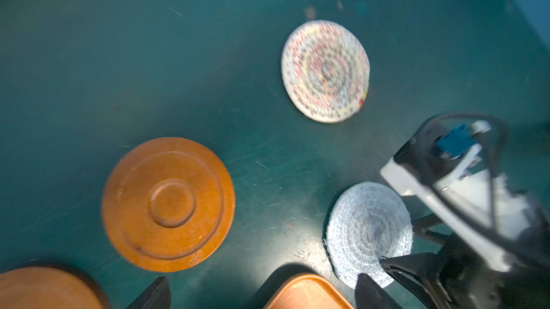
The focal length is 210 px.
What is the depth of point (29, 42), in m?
0.182
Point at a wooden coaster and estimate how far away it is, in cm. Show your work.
Pixel: (168, 202)
Edge pixels: (104, 191), (232, 217)
Apparent span = sqrt((232 - 104)**2 + (217 - 191)**2) = 131 px
Actual span ~ 11.0 cm
Depth = focal length * actual span / apparent span = 210 * 11.0 / 131 = 17.6 cm
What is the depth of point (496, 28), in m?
0.304
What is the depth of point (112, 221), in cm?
17.8
